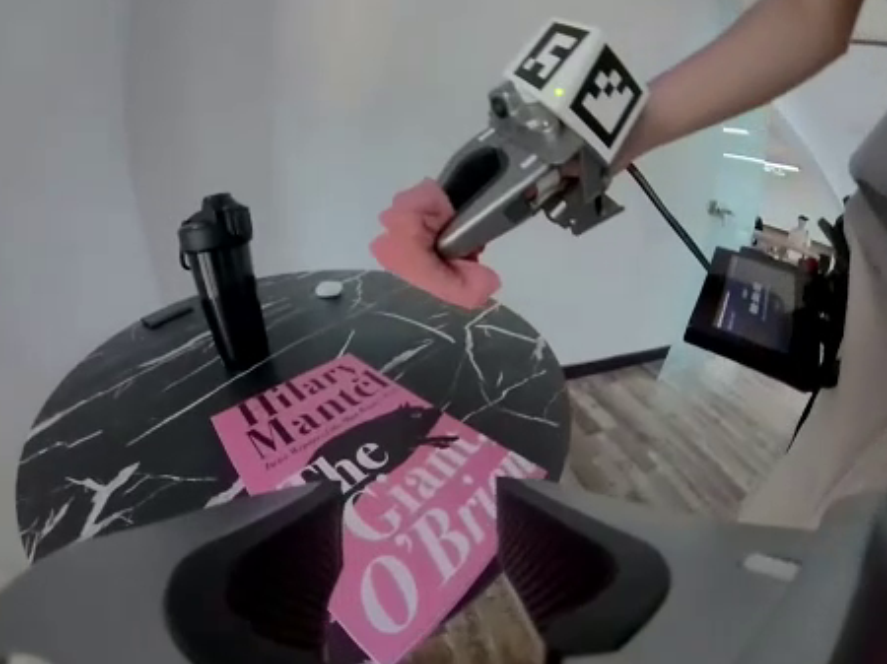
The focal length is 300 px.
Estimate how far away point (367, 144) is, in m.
0.82
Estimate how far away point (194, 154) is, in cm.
71.0
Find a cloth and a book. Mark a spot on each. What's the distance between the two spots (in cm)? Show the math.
Cloth: pixel (416, 215), depth: about 20.8 cm
Book: pixel (416, 475), depth: about 20.1 cm
Gap across the image: about 18.8 cm
Depth gap = 20.8 - 20.1 = 0.7 cm
Straight-line distance = sqrt(gap across the image^2 + depth gap^2) = sqrt(18.8^2 + 0.7^2) = 18.8 cm
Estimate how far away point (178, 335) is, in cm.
44.6
